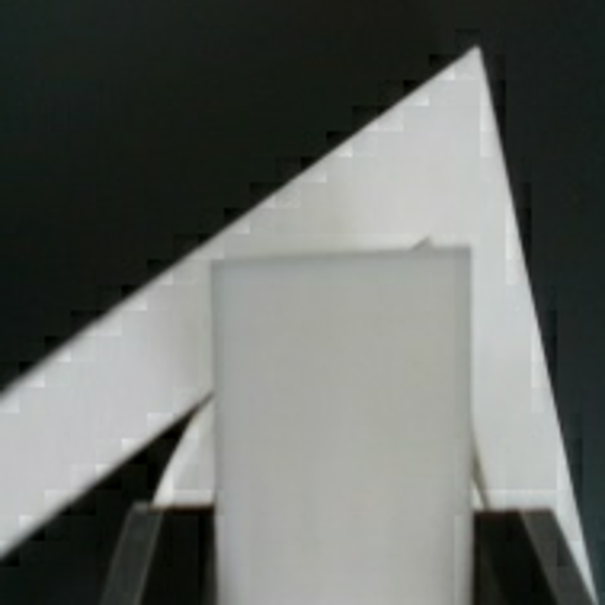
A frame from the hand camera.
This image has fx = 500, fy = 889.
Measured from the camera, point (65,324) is 6.3 inches away.
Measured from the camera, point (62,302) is 6.3 inches away.
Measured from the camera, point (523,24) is 6.0 inches away.
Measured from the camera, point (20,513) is 5.3 inches away.
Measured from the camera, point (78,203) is 6.2 inches away.
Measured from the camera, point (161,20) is 6.1 inches away.
